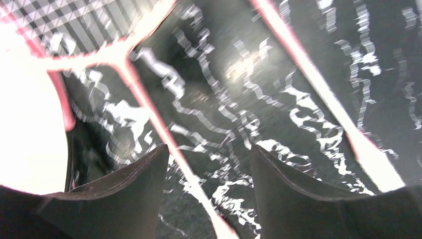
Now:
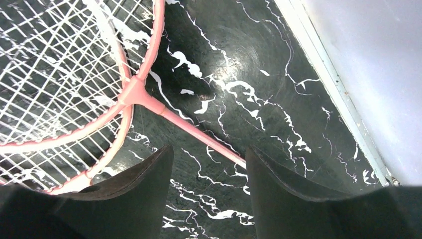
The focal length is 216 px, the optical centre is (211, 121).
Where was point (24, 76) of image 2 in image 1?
out of view
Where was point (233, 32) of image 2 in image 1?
out of view
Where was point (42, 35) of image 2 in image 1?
out of view
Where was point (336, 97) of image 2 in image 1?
out of view
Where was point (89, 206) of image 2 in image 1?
on the gripper
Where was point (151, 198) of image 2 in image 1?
on the gripper
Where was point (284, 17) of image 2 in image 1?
out of view
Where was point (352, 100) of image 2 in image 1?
out of view
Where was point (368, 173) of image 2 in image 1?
out of view
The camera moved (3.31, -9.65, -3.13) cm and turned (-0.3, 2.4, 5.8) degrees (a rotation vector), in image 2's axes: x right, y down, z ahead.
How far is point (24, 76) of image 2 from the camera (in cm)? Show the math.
In image 1: out of view, so can't triangulate
Estimated depth ≈ 15.4 cm
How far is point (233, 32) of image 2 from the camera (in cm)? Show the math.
In image 1: out of view, so can't triangulate
Estimated depth ≈ 16.7 cm
